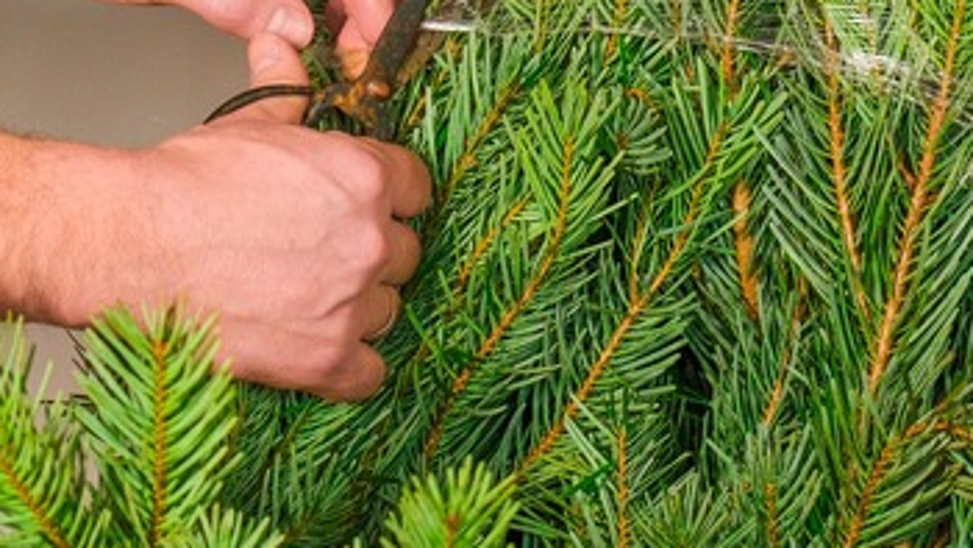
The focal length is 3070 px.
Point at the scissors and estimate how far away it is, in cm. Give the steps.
Position in the image: (373, 79)
Edge pixels: (204, 121), (440, 23)
Apparent size = sqrt((440 - 204)^2 + (121 - 23)^2) = 256 px
True size ≈ 9.5 cm
Distance = focal length * true size / apparent size = 3070 * 9.5 / 256 = 113.9 cm
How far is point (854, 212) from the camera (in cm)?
105.3
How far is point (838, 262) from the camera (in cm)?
105.3
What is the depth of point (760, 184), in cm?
107.4
